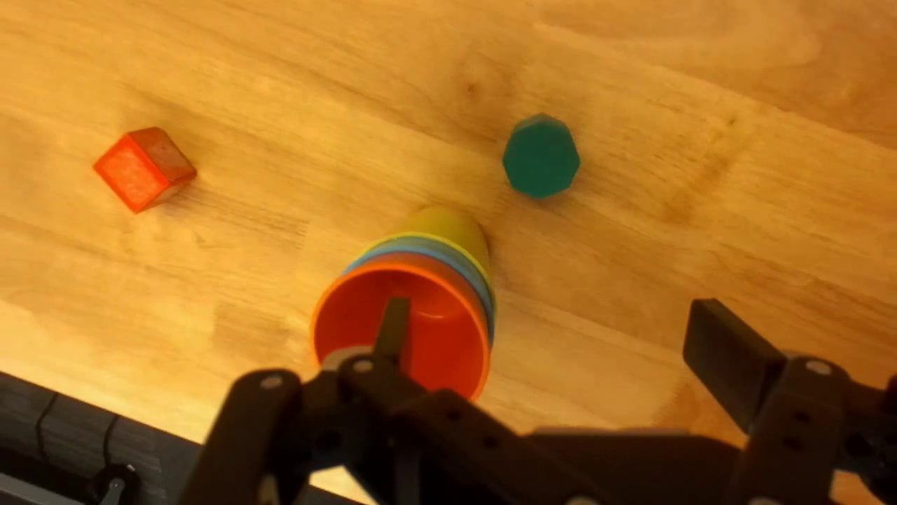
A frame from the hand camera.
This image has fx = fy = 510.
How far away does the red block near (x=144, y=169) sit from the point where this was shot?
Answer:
30.7 cm.
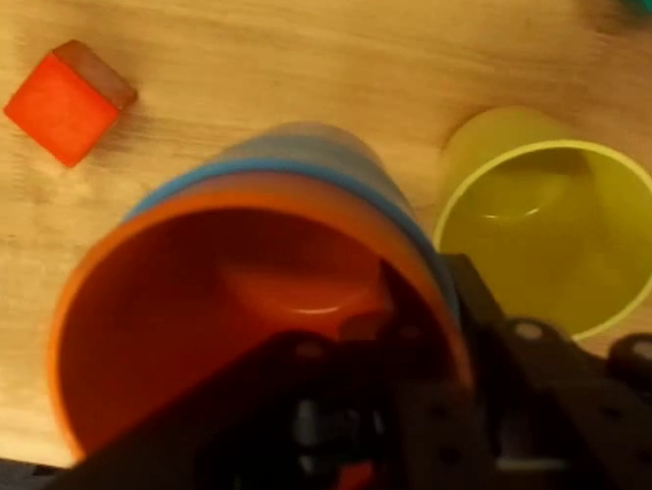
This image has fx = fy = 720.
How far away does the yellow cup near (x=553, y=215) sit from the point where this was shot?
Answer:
31.4 cm.
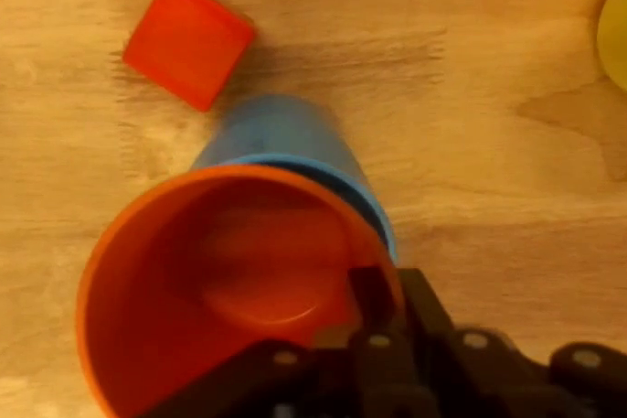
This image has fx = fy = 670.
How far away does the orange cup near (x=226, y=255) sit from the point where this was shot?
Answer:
22.5 cm.
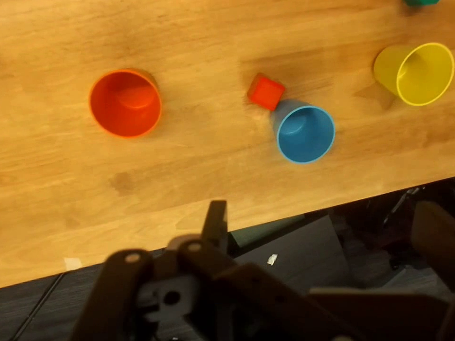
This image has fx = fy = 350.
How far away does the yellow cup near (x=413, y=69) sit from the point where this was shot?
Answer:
50.3 cm.
